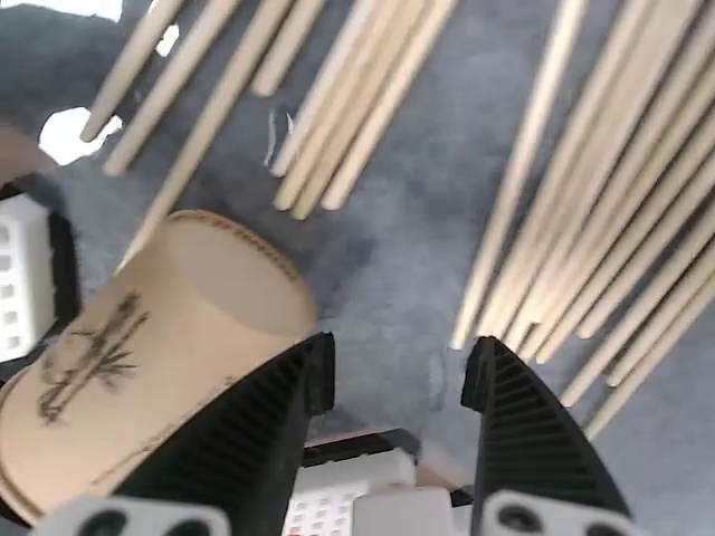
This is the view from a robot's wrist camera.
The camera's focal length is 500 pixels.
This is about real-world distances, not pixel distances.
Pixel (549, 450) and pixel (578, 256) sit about 10.6 cm from each other.
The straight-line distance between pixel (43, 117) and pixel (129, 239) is 4.5 cm.
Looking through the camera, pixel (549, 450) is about 9.0 cm away.
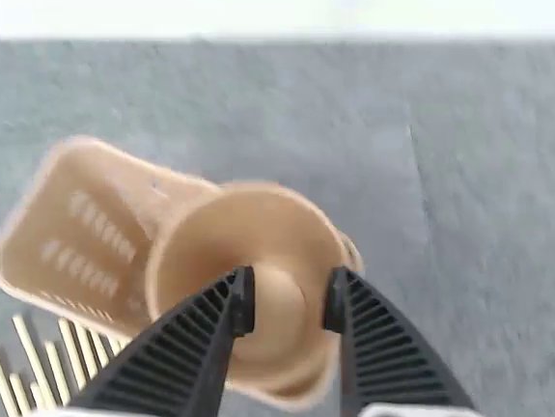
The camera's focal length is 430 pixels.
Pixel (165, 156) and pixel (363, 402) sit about 33.4 cm from each other.
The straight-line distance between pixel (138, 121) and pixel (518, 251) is 35.5 cm.
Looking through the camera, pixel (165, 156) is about 38.4 cm away.
